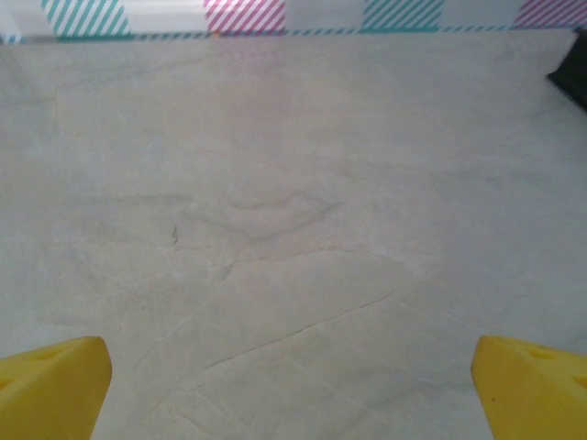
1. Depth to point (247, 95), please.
0.311 meters
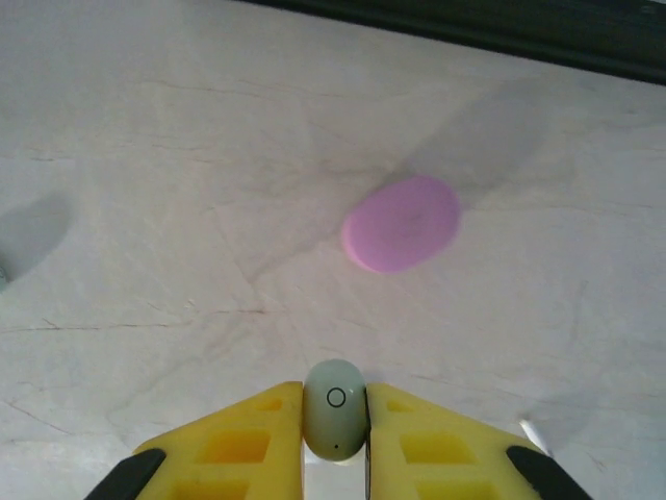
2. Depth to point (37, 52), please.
0.192 meters
